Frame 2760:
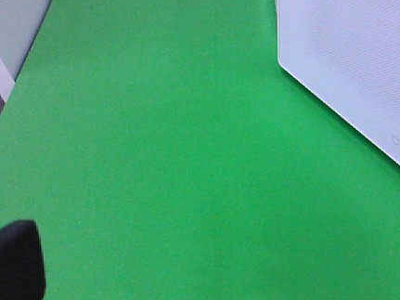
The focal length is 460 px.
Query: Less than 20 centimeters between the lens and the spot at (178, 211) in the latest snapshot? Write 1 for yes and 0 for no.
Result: 0
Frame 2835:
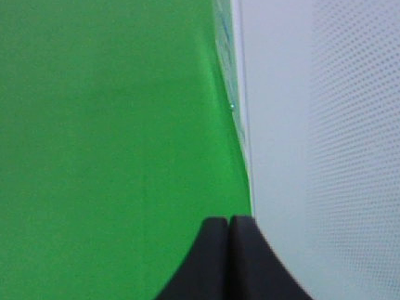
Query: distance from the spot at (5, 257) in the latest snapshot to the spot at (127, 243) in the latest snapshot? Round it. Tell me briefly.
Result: Estimated: 10 centimeters.
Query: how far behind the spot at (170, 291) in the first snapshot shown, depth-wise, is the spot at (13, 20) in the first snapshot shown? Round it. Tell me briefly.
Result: Roughly 27 centimeters.
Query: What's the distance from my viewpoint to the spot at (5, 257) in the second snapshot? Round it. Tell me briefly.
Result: It's roughly 39 centimeters from the lens.
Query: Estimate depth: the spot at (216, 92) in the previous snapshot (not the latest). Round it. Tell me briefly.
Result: Estimated at 56 centimeters.
